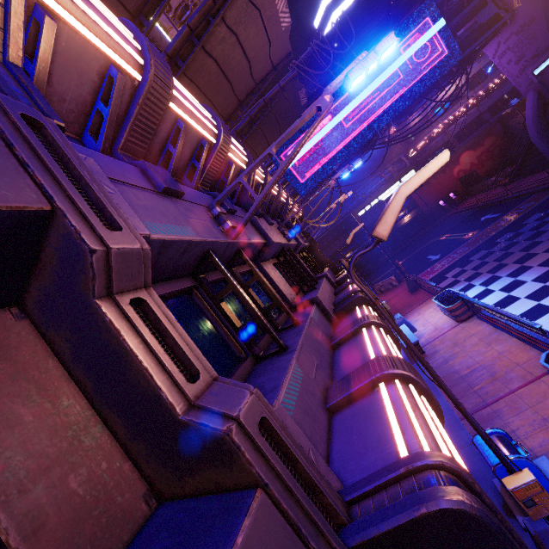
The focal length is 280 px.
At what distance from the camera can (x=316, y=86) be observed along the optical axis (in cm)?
1917

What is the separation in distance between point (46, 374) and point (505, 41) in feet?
101

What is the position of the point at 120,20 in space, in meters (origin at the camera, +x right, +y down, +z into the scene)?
(-1.63, -2.70, 2.92)

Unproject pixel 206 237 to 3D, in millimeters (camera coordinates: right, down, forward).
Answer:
(-818, -454, 3336)

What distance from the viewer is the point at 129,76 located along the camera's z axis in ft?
9.23

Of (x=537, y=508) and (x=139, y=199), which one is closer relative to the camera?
(x=139, y=199)

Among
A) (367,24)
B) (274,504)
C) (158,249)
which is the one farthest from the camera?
(367,24)

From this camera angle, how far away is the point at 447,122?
39371 mm

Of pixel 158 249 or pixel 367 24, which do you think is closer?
pixel 158 249

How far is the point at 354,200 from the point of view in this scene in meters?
41.9

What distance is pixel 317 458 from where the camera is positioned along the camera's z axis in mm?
1886

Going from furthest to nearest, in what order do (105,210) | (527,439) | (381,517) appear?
(527,439), (105,210), (381,517)

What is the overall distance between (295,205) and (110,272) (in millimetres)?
12199

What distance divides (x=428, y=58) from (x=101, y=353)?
84.1 feet

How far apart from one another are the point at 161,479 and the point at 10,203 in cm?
137

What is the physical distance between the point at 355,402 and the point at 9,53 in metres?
3.75

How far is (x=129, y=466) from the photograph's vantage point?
4.34ft

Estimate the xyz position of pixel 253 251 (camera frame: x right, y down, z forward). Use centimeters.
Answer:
(-42, -46, 554)

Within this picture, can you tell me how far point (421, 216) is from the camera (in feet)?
135

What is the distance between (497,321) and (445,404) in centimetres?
426

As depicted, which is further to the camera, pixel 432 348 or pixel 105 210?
pixel 432 348

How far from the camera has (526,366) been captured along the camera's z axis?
7863 mm

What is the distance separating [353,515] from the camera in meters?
1.46
